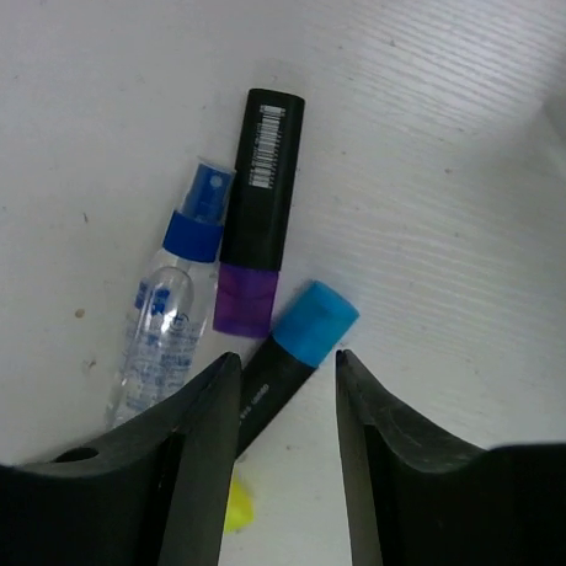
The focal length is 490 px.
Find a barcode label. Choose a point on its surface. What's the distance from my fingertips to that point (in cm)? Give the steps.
Where the fingertips would meet: at (288, 361), depth ≈ 14.9 cm
Barcode label: at (268, 132), depth ≈ 19.5 cm
Ahead = object depth − fingertip depth = 19.5 − 14.9 = 4.6 cm
Right of the fingertips ≈ -0.9 cm
Down from the fingertips ≈ -8.6 cm
Distance = √(ahead² + right² + down²) = √(4.6² + (-0.9)² + (-8.6)²) = 9.8 cm
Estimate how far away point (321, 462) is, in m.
0.25
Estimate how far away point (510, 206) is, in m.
0.21
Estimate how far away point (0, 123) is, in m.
0.21
